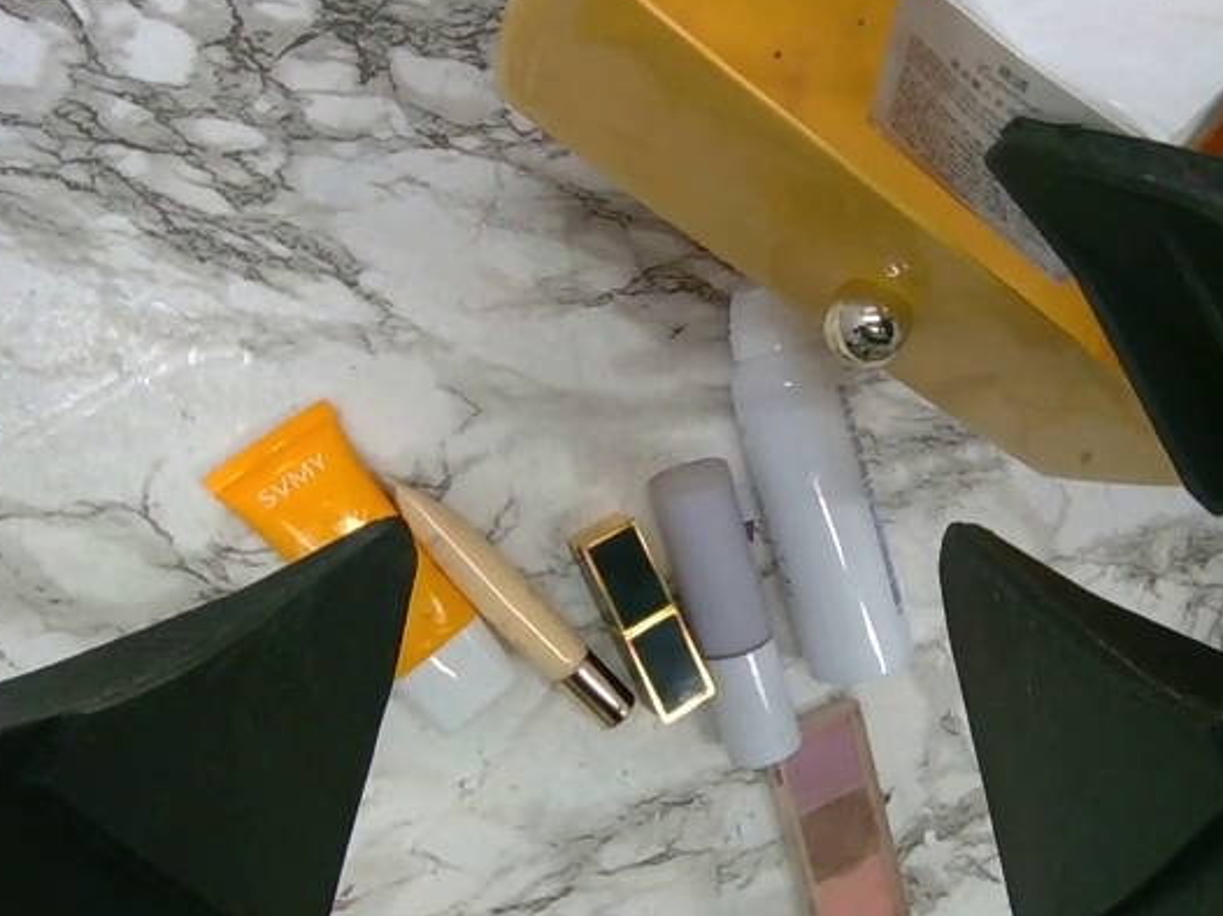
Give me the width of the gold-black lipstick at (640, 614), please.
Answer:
2.4 centimeters
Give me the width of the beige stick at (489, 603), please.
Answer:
2.1 centimeters
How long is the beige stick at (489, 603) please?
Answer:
12.0 centimeters
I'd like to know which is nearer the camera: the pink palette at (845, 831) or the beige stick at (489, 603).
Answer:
the beige stick
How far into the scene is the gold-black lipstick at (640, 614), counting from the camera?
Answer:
33.2 centimeters
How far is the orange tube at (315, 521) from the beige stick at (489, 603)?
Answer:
6.3 centimeters
